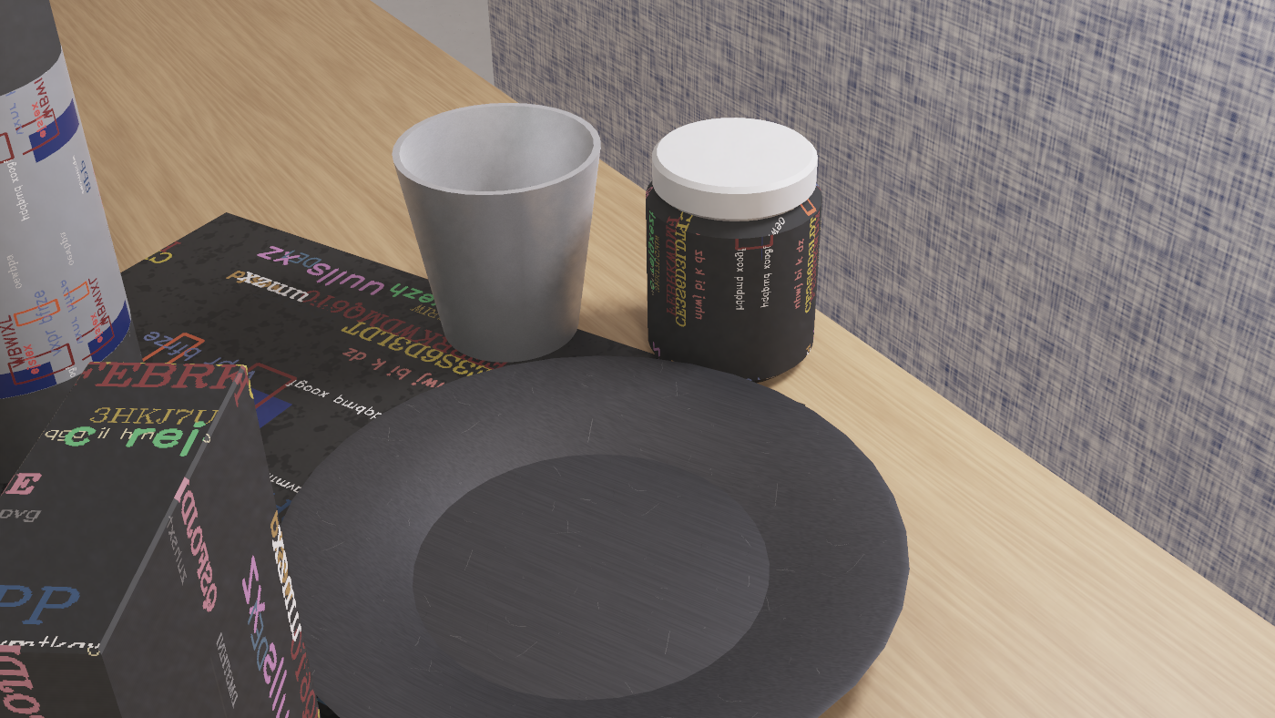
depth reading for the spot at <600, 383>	580mm
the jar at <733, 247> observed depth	558mm
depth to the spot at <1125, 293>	864mm
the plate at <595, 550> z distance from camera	513mm
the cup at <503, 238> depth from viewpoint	574mm
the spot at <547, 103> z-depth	1435mm
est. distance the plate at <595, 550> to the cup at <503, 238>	138mm
